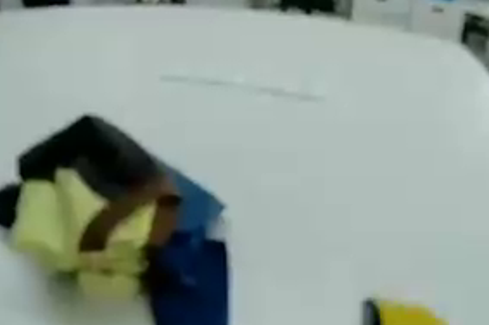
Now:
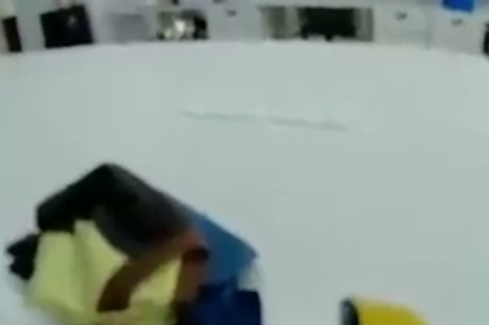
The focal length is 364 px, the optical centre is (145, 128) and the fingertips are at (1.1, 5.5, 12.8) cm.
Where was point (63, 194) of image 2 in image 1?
[45, 144]
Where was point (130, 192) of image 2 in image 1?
[111, 143]
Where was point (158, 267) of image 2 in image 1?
[134, 210]
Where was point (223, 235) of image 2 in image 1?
[194, 187]
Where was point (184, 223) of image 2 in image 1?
[161, 172]
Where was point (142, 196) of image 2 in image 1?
[123, 147]
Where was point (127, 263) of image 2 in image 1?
[106, 207]
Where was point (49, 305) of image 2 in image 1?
[31, 247]
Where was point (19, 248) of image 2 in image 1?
[1, 197]
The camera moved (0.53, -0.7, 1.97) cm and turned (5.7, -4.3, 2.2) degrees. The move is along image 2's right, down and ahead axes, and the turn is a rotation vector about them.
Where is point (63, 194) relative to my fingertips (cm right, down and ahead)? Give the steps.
Match in image 1: (45, 144)
Lens distortion: too large to triangulate
Depth ≈ 29.9 cm
Right of the camera ≈ -7.0 cm
Down from the camera ≈ 5.5 cm
From the fingertips = (right, down, depth) - fingertips = (-7.0, 5.5, 29.9) - (1.1, 5.5, 12.8) = (-8.1, 0.0, 17.1) cm
Between the fingers? no
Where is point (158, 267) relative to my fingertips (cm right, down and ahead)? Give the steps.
Match in image 1: (134, 210)
Lens distortion: too large to triangulate
Depth ≈ 21.6 cm
Right of the camera ≈ 0.8 cm
Down from the camera ≈ 8.6 cm
From the fingertips = (right, down, depth) - fingertips = (0.8, 8.6, 21.6) - (1.1, 5.5, 12.8) = (-0.3, 3.1, 8.8) cm
Between the fingers? no
